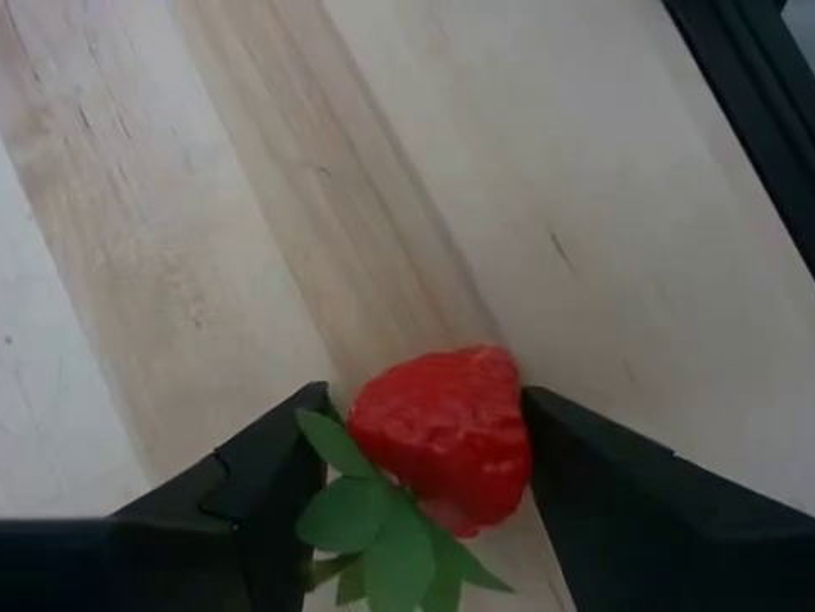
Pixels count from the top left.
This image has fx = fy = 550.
What distance lies between the strawberry at <444, 432> and the tips of the gripper?
A. 0.013 meters B. 0.026 meters
B.
